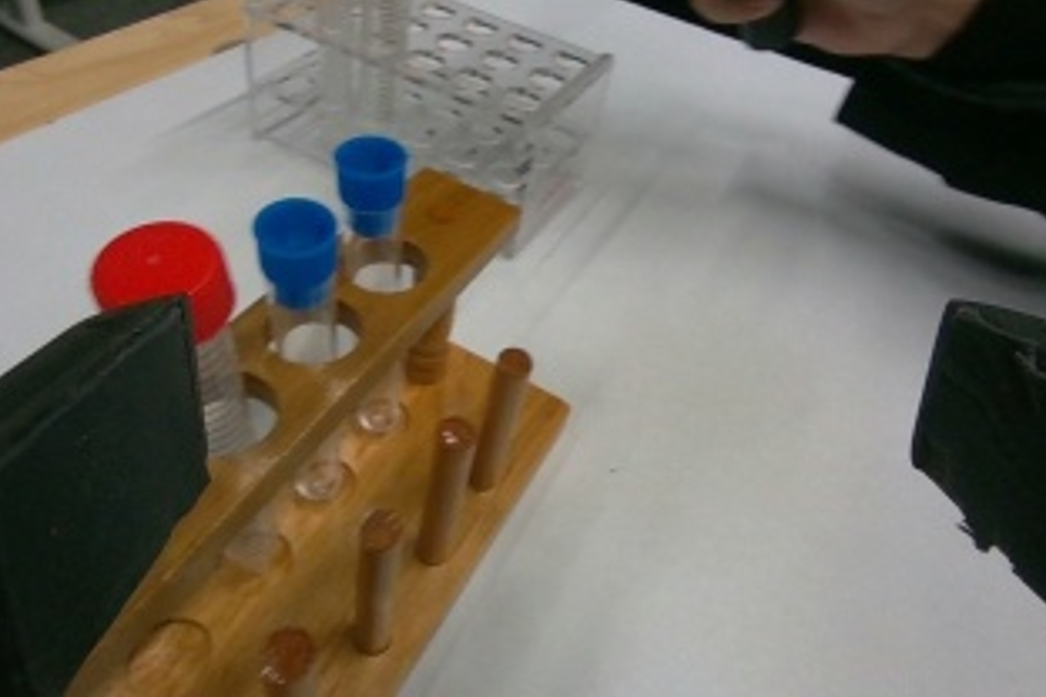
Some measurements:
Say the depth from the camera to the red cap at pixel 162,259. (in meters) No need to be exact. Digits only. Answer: 0.12
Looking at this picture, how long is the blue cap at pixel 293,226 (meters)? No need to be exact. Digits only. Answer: 0.02
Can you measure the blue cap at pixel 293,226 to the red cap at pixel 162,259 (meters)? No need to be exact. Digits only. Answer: 0.03
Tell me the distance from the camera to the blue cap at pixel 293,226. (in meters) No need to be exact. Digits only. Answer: 0.15
